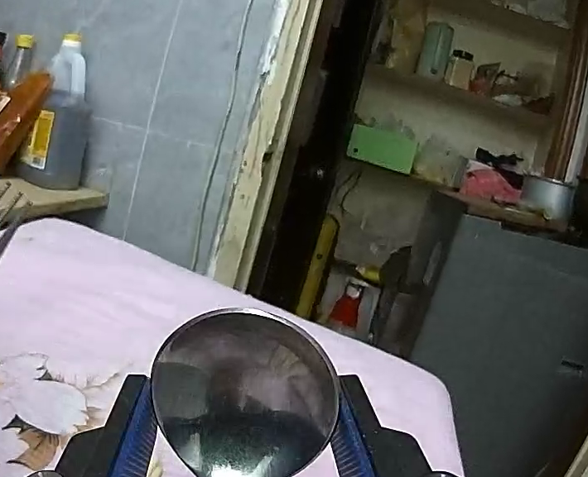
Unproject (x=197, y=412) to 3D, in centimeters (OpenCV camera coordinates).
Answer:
(-2.0, 3.7, 10.3)

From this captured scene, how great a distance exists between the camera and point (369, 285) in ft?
5.916

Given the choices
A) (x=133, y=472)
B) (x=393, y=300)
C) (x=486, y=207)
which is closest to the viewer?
(x=133, y=472)

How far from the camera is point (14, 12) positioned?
0.811 meters

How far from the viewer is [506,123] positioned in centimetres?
189.9

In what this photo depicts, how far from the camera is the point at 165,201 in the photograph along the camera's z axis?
79.9cm

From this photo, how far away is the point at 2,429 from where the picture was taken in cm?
21.4

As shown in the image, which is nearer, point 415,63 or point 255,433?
point 255,433

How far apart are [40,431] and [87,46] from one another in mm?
744

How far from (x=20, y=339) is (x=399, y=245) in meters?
1.787

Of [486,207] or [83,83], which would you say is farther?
[486,207]

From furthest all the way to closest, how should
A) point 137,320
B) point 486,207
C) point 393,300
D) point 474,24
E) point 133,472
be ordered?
point 474,24, point 393,300, point 486,207, point 137,320, point 133,472

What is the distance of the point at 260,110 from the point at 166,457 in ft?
1.958

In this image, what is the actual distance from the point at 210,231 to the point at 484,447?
845 mm

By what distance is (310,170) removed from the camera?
5.080 ft

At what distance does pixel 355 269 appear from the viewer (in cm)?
195.3

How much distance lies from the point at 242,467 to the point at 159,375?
0.027 metres

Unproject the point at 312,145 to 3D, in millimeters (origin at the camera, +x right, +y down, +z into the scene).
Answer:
(59, -281, 1536)

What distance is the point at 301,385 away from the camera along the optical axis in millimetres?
103

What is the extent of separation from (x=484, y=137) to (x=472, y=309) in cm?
109.0

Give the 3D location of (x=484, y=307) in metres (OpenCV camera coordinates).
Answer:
(0.421, 0.148, 1.061)

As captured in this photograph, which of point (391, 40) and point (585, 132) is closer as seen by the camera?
point (585, 132)

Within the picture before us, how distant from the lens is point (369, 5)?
1444mm
